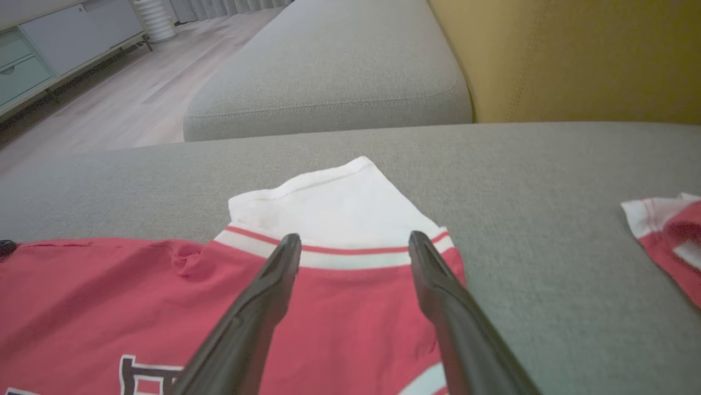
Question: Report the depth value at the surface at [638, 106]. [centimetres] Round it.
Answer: 34 centimetres

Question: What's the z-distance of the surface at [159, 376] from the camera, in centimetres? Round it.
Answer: 15 centimetres

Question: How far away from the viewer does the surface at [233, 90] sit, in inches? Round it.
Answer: 20 inches

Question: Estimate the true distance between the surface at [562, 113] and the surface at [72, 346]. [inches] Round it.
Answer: 22 inches

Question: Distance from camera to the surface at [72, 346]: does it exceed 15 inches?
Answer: no

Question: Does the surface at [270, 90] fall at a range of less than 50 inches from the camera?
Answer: yes

